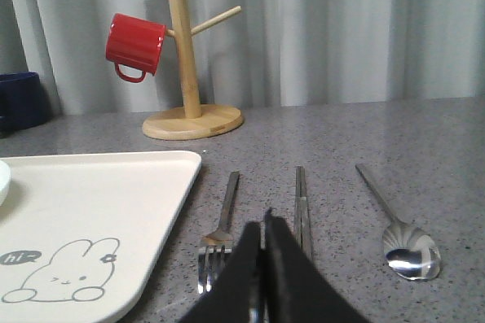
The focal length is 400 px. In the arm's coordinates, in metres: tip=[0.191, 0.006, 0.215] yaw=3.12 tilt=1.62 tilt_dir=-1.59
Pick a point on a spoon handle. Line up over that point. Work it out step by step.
Spoon handle: pixel (363, 169)
Going straight down, the gripper lands: below the image
Error right in the image ≈ 0.092 m
Error up in the image ≈ 0.282 m
Image right, in the arm's axes = (cos(yaw), sin(yaw)) = (cos(3.12), sin(3.12)) = (-1.000, 0.022)
Image up, in the arm's axes = (-sin(yaw), cos(yaw)) = (-0.022, -1.000)
Move = error right × image right + error up × image up = 0.092 × (-1.000, 0.022) + 0.282 × (-0.022, -1.000) = (-0.098, -0.280) m
Target = tip + move = (0.191, 0.006) + (-0.098, -0.280) = (0.093, -0.274) m
Length of the move = √((-0.098)² + (-0.280)²) = 0.297 m
Lined up before moving (within 0.02 m)? 0.297 ≥ 0.02, so no
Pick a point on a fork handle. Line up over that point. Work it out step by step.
Fork handle: pixel (234, 176)
Going straight down, the gripper lands: below the image
Error right in the image ≈ -0.041 m
Error up in the image ≈ 0.284 m
Image right, in the arm's axes = (cos(yaw), sin(yaw)) = (cos(3.12), sin(3.12)) = (-1.000, 0.022)
Image up, in the arm's axes = (-sin(yaw), cos(yaw)) = (-0.022, -1.000)
Move = error right × image right + error up × image up = -0.041 × (-1.000, 0.022) + 0.284 × (-0.022, -1.000) = (0.035, -0.285) m
Target = tip + move = (0.191, 0.006) + (0.035, -0.285) = (0.226, -0.279) m
Length of the move = √(0.035² + (-0.285)²) = 0.287 m
Lined up before moving (within 0.02 m)? 0.287 ≥ 0.02, so no
